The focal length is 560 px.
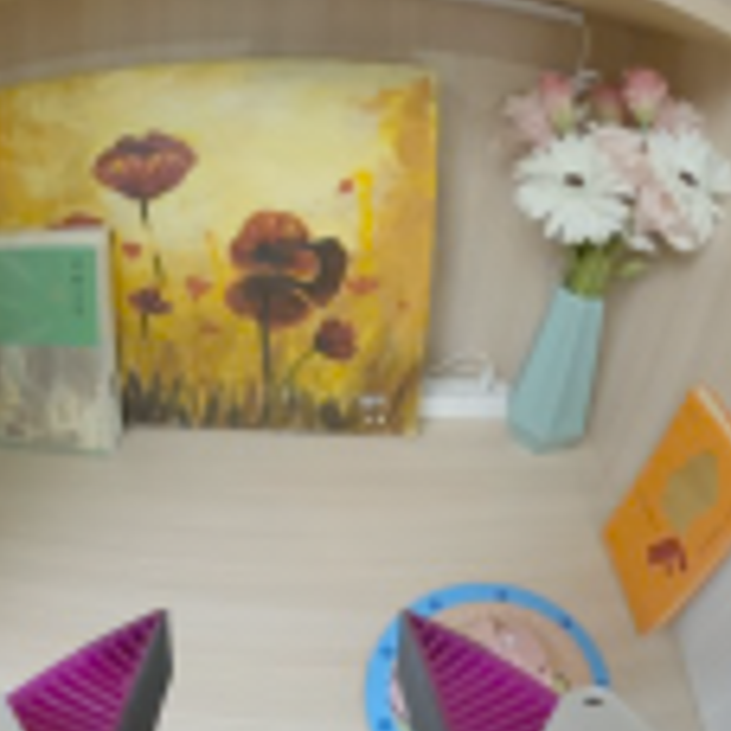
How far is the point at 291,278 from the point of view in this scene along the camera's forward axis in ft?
1.831

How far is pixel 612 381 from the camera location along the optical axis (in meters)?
0.625

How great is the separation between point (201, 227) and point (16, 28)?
1.096 feet

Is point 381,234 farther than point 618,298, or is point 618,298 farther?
point 618,298

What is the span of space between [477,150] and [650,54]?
9.60 inches

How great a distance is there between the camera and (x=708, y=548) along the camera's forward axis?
1.251 ft

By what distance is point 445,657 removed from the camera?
4.92 inches

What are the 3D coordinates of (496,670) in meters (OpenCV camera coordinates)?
(0.034, 0.070, 0.116)

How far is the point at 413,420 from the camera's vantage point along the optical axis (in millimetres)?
627

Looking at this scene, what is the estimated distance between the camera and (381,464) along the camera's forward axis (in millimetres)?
604

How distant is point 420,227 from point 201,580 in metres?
0.392

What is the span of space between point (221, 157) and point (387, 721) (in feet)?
1.702

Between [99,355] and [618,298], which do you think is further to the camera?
[618,298]

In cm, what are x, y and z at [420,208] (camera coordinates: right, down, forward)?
(5.7, -15.5, 54.0)

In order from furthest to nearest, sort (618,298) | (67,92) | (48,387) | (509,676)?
(618,298) > (48,387) > (67,92) > (509,676)

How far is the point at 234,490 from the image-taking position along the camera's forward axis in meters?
0.549

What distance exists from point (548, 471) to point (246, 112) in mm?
502

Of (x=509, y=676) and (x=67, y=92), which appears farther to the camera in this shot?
(x=67, y=92)

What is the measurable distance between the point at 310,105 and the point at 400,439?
1.226 ft

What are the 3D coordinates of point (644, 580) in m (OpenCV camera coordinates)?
(0.270, 0.192, 0.450)

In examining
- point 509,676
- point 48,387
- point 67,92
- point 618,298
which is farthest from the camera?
point 618,298

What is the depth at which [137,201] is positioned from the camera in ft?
1.698

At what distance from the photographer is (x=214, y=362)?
1.922ft
